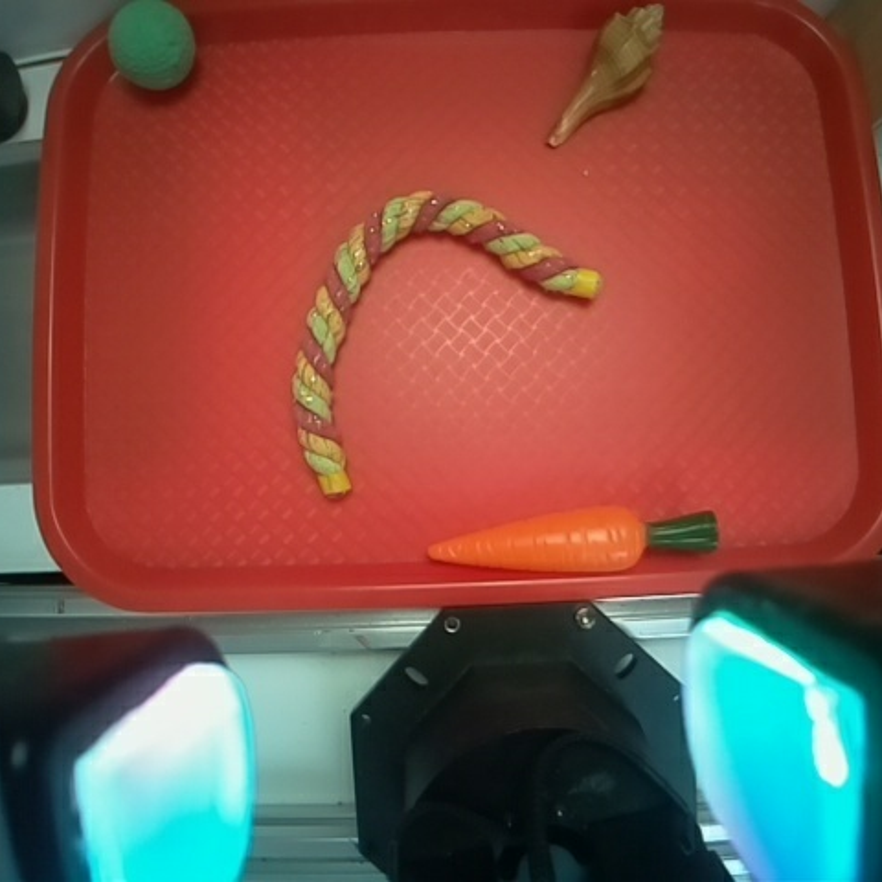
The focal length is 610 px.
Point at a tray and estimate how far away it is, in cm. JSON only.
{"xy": [835, 276], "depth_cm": 29.5}
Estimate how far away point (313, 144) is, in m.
0.30
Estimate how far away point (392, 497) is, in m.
0.29
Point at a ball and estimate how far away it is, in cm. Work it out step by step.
Location: (151, 41)
Edges: (109, 45), (195, 45)
Size in the image = 195 - 109 = 86 px
True size: about 4.2 cm
Depth = focal length * true size / size in the image = 610 * 4.2 / 86 = 29.8 cm
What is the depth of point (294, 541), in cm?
28.5
